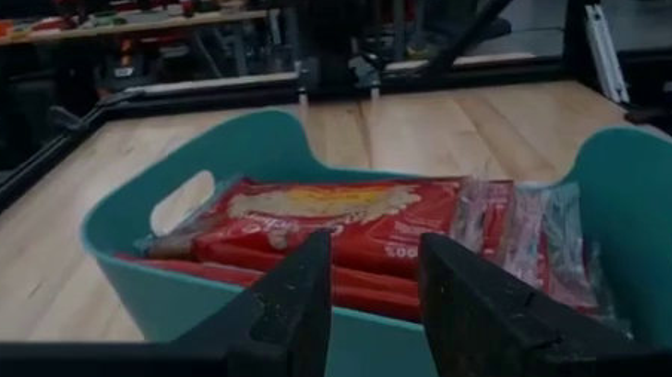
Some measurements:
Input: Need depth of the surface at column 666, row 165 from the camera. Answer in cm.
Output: 23.8 cm.
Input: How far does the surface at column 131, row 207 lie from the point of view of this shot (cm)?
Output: 26.2 cm.
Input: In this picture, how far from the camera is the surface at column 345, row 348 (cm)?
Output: 17.5 cm.
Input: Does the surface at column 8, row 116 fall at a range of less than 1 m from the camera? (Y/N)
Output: N.
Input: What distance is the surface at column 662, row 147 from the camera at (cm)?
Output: 24.2 cm.
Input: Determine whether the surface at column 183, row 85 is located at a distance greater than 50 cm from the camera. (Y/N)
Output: Y.
